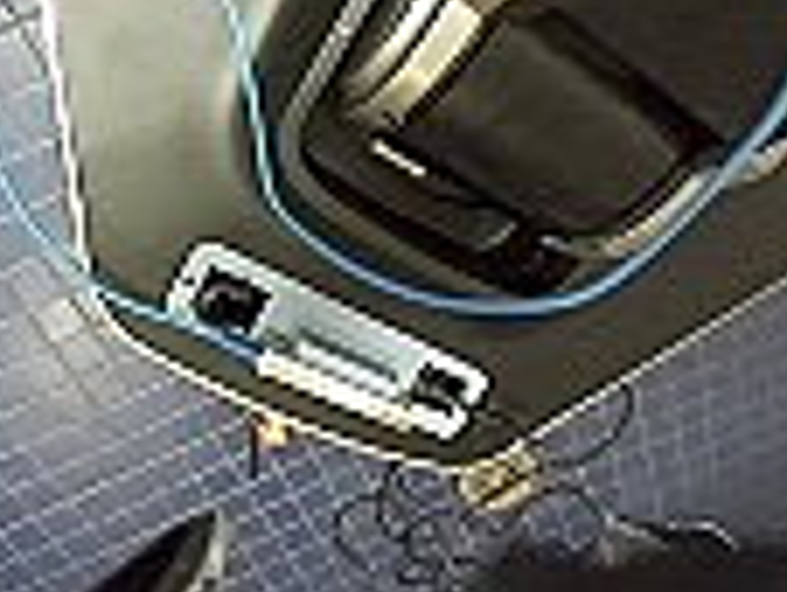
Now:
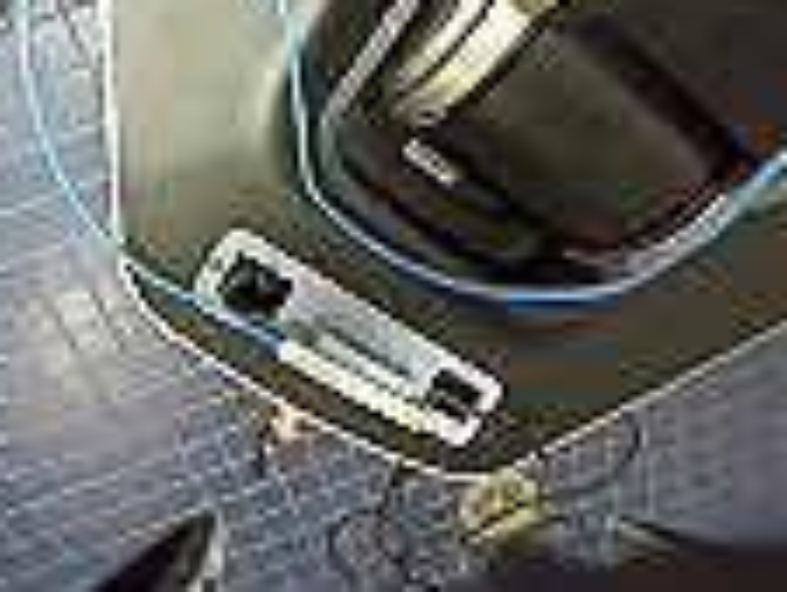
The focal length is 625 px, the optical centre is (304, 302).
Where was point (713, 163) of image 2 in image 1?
[682, 146]
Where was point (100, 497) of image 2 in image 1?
[102, 504]
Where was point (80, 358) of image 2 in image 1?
[67, 370]
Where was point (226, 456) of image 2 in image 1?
[225, 454]
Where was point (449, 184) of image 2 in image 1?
[418, 178]
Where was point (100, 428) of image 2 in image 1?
[95, 436]
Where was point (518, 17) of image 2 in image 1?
[471, 14]
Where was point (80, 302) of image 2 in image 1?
[63, 316]
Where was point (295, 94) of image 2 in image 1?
[253, 107]
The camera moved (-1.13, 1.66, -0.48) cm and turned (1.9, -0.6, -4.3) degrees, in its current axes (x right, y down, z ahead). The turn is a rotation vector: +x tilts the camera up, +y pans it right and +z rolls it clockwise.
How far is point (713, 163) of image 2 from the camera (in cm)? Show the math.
Match in image 1: (682, 146)
Lens distortion: small
With the camera's turn undone = (682, 146) rotated by (-1.9, 0.6, 4.3) degrees = (698, 196)
Disparity in y = 196 - 163 = 33 px
Pixels from centre = 196 - 302 = -106 px
Depth = (focal length * move down - pixels from centre * move ahead) / disparity = (625 * 1.66 - (-106) * (-0.48)) / 33 = (1037.5 - 50.88) / 33 = 986.62 / 33 = 29.9 cm
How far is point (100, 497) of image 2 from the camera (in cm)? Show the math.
Match in image 1: (102, 504)
Lens distortion: small
With the camera's turn undone = (102, 504) rotated by (-1.9, 0.6, 4.3) degrees = (92, 511)
Disparity in y = 511 - 497 = 14 px
Pixels from centre = 511 - 302 = 209 px
Depth = (focal length * move down - pixels from centre * move ahead) / disparity = (625 * 1.66 - 209 * (-0.48)) / 14 = (1037.5 - (-100.32)) / 14 = 1137.82 / 14 = 81.3 cm
